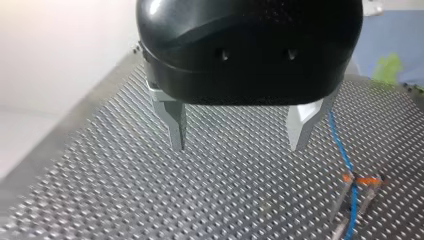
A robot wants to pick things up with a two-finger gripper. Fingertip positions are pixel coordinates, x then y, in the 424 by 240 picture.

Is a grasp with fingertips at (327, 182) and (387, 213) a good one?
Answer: Yes

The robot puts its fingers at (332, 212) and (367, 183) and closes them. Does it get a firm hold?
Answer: Yes

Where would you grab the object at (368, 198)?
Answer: [[332, 177], [389, 209]]

